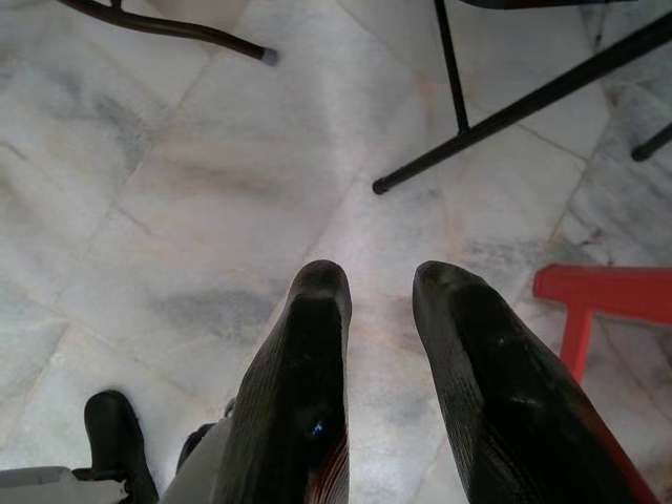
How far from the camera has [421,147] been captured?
703 millimetres

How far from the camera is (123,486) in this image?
1.827 ft

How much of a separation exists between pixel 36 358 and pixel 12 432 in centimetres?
11.2

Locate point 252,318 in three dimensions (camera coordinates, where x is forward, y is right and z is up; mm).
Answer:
(669, -132, -113)

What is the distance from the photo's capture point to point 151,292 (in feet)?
2.22

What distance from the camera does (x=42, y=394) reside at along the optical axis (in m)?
0.66

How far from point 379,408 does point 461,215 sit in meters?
0.33

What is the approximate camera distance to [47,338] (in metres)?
0.67

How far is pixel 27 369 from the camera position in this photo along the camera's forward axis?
66.4cm

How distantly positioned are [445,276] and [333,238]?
60.3cm

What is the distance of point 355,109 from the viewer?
713 millimetres

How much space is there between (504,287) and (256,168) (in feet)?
1.47

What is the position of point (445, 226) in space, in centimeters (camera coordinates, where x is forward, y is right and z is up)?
(68.7, 17.6, 3.3)

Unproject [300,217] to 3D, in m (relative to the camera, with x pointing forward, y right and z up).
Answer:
(0.690, -0.058, 0.047)

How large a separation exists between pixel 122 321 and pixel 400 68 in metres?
0.62

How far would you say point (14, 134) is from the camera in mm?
721

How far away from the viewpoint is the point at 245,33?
736 millimetres

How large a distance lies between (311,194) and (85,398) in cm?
47.5
